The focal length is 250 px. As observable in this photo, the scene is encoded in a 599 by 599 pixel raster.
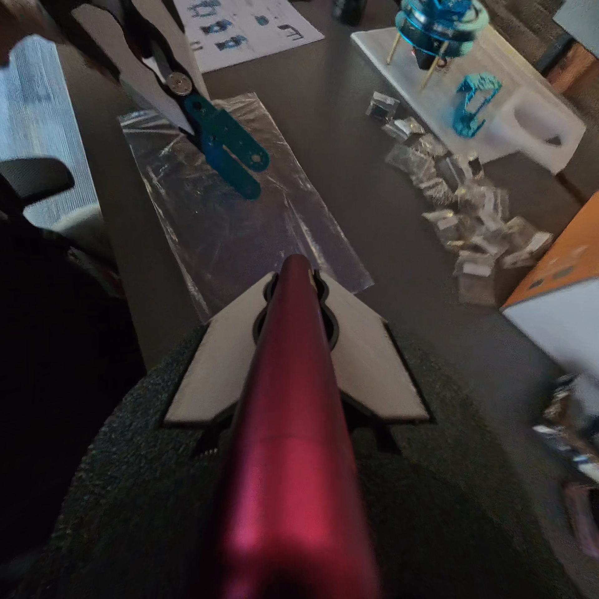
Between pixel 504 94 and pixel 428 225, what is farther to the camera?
pixel 504 94

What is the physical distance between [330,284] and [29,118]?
74.24 inches

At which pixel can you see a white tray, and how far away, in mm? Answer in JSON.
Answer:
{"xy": [454, 97], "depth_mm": 395}

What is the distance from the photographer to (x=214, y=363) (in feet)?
0.255

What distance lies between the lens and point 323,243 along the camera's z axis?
0.276 metres

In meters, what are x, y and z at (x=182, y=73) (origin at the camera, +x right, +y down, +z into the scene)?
(-0.104, -0.202, 0.225)

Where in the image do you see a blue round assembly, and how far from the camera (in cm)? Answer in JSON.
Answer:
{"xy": [434, 26], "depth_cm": 33.3}

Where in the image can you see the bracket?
(226, 146)

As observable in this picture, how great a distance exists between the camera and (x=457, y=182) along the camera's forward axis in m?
0.335

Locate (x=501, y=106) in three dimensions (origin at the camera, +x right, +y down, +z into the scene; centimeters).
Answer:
(32.5, -31.1, 40.5)

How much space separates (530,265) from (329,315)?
33.4 cm

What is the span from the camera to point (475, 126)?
1.225ft

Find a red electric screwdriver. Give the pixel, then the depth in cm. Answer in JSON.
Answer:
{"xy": [291, 421], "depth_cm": 4.3}

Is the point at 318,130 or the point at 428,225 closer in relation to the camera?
the point at 428,225

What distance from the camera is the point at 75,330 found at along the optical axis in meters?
0.252

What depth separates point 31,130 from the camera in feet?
3.840

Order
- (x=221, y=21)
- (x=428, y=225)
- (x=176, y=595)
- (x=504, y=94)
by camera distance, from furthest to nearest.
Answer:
(x=504, y=94) > (x=221, y=21) > (x=428, y=225) > (x=176, y=595)

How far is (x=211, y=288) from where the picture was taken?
24.2 centimetres

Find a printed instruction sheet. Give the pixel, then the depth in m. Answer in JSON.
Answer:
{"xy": [246, 29], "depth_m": 0.388}

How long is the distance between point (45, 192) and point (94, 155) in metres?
0.187

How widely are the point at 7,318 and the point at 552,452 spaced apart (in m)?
0.482

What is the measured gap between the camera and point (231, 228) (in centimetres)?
26.7
